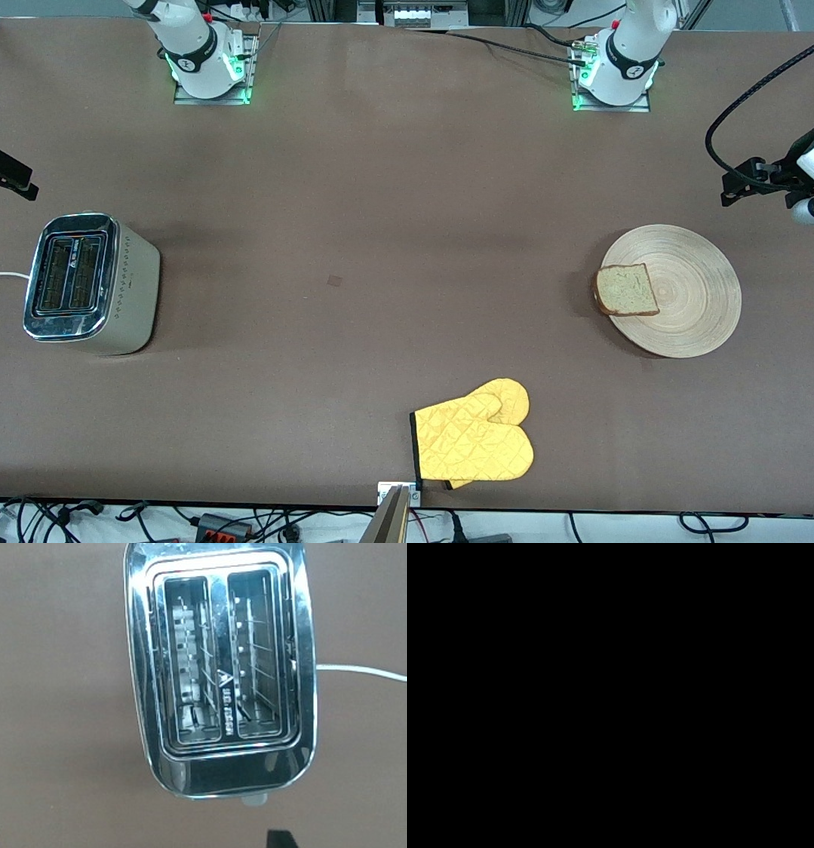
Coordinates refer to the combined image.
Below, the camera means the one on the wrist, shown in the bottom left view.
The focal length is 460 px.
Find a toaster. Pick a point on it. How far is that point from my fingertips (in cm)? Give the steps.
Where the fingertips would meet: at (136, 840), depth ≈ 16.4 cm
Toaster: at (217, 654), depth ≈ 39.0 cm
Forward = object depth - fingertip depth = 39.0 - 16.4 = 22.6 cm
Right of the fingertips ≈ 5.4 cm
Down from the fingertips ≈ -7.6 cm
Distance = √(forward² + right² + down²) = √(22.6² + 5.4² + (-7.6)²) = 24.4 cm
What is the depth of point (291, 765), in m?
0.396
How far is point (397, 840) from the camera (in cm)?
59.9
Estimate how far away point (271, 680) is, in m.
0.420
